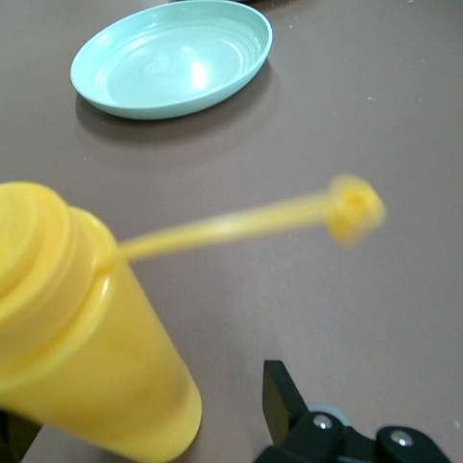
### Alignment to the bottle at (48, 328), two components please: lateral and vertical.
[A] left: 1 in and down: 2 in
[B] left: 1 in and up: 2 in
[B] left: 1 in and up: 2 in

### From the hand camera, give the mint plate at (174, 58)'s vertical offset from the gripper centerline.
[A] down: 8 in
[B] up: 8 in
[B] up: 8 in

### What's the along-axis gap between the gripper tips and the mint plate at (174, 58)?
[A] 6 in
[B] 4 in
[C] 10 in
[C] 10 in

### How far away from the viewer does the bottle at (48, 328) sit?
[A] 3 in
[B] 4 in
[A] 3 in

